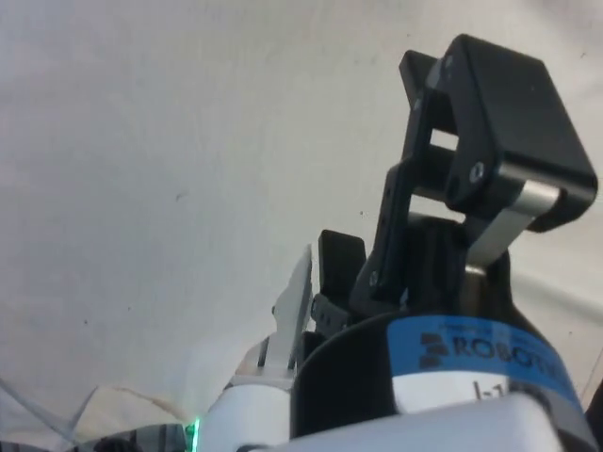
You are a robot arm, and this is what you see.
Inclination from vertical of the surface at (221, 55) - 90°
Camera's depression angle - 60°
